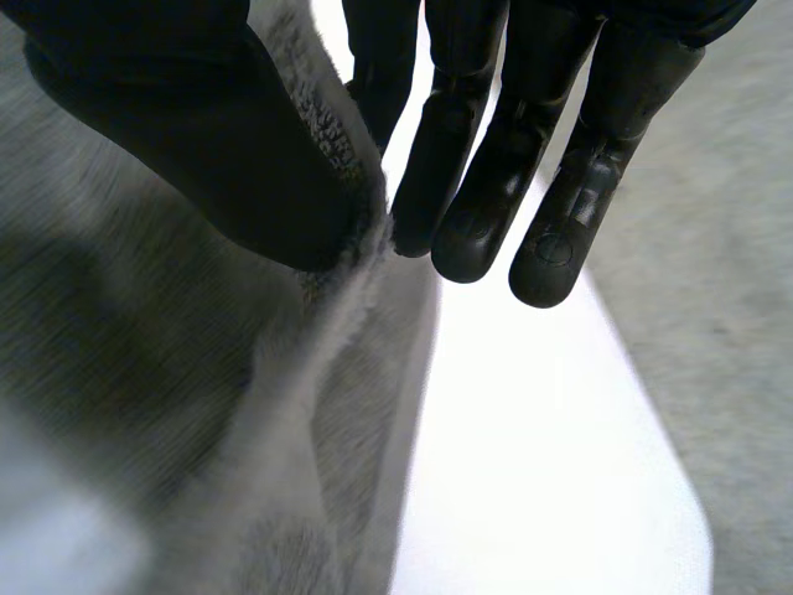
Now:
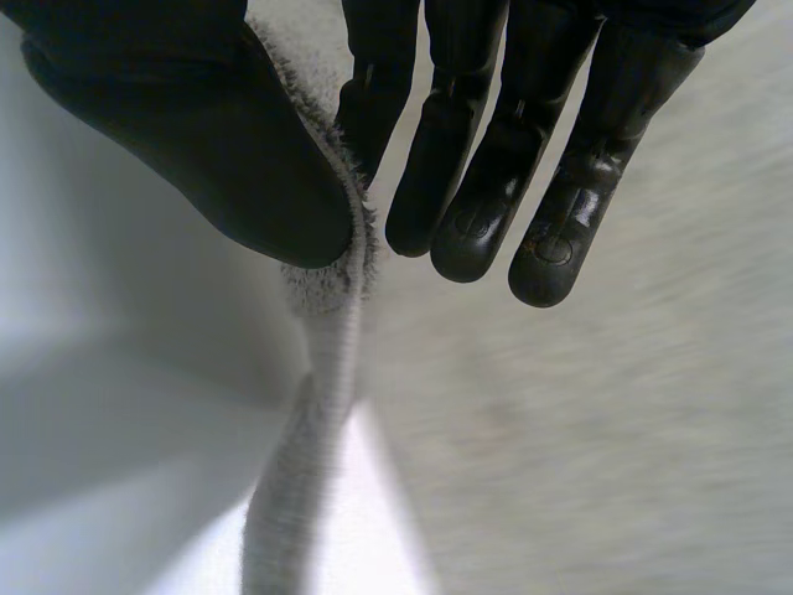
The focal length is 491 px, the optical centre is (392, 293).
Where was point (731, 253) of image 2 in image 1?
out of view
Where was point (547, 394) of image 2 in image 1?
out of view
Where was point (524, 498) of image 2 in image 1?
out of view
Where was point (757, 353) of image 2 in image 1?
out of view
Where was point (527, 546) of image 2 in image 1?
out of view
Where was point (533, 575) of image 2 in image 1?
out of view
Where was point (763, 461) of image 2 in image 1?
out of view
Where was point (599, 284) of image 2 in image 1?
out of view
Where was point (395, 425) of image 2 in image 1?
[646, 317]
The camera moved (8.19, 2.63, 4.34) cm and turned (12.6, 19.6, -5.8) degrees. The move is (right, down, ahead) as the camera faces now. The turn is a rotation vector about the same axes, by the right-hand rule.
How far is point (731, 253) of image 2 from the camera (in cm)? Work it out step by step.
In image 1: out of view, so can't triangulate
Depth ≈ 50.5 cm
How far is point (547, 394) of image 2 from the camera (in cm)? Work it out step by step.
In image 1: out of view, so can't triangulate
Depth ≈ 55.2 cm
